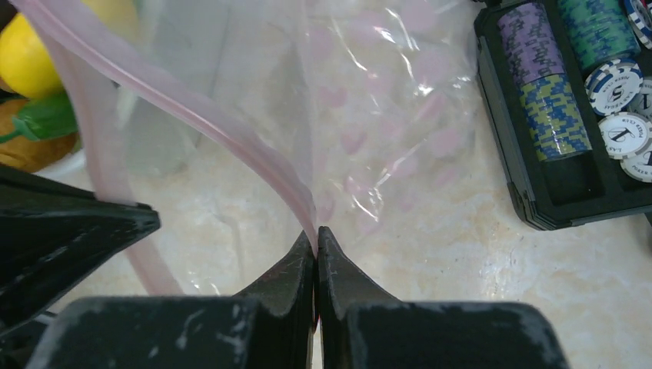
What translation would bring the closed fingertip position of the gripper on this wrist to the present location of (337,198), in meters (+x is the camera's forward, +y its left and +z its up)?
(0.218, -0.016, 0.007)

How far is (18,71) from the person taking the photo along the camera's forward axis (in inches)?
9.02

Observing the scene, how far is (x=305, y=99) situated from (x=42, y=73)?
0.777 feet

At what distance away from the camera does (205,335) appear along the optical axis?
0.100ft

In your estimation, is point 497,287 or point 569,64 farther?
point 497,287

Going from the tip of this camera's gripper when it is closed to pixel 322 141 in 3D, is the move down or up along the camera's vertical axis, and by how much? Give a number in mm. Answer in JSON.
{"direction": "up", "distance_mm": 72}

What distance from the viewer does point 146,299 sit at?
32 millimetres

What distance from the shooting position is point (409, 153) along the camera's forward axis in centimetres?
35.6

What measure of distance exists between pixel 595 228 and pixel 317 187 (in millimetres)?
274

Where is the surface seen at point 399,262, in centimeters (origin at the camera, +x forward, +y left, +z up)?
(34.4, -7.6, -7.8)

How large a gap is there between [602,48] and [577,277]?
0.659ft

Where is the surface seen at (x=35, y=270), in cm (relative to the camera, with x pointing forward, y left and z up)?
(14.7, 13.0, -3.8)

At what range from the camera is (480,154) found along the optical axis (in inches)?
13.37

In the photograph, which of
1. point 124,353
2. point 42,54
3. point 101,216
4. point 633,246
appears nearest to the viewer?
point 124,353

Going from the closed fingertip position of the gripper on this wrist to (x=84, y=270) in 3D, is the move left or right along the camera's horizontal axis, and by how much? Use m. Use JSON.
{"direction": "left", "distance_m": 0.119}

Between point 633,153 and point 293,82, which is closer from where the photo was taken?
point 633,153

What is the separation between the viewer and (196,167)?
0.410 m

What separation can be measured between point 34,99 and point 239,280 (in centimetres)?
24.8

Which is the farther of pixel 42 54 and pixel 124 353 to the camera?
pixel 42 54

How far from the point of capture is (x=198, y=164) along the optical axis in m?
0.410

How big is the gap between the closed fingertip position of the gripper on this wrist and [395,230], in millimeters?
216

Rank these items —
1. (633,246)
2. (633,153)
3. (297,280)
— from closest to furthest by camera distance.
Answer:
(297,280) → (633,153) → (633,246)

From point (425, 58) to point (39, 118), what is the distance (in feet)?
1.146

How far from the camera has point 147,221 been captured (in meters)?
0.185

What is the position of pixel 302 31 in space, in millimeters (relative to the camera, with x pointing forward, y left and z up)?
(400, 29, 187)

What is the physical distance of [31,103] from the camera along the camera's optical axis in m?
0.231

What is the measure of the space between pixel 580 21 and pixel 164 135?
43.1 centimetres
